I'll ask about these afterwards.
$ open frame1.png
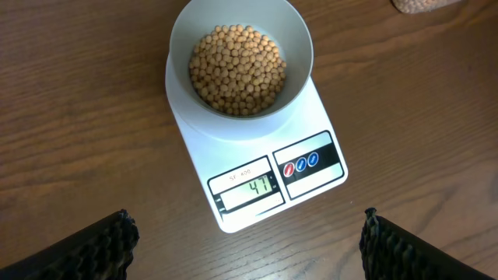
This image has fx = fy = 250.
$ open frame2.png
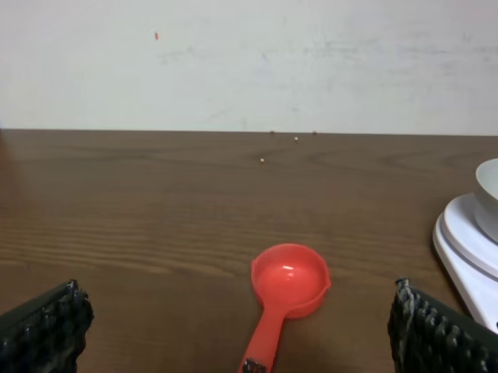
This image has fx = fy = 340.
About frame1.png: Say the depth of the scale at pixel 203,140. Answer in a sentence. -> It's roughly 25.7 cm from the lens.
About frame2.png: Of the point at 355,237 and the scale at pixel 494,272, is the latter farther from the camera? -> no
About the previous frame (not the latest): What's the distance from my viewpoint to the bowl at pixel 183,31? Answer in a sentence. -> The camera is 21.5 cm from the bowl at pixel 183,31.
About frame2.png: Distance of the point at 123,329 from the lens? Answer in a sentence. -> That's 27.3 cm.
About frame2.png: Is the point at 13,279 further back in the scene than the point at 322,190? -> no
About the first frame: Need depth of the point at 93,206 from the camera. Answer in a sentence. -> It's 26.1 cm away.
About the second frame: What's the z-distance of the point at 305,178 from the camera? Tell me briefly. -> Close to 47.2 cm.
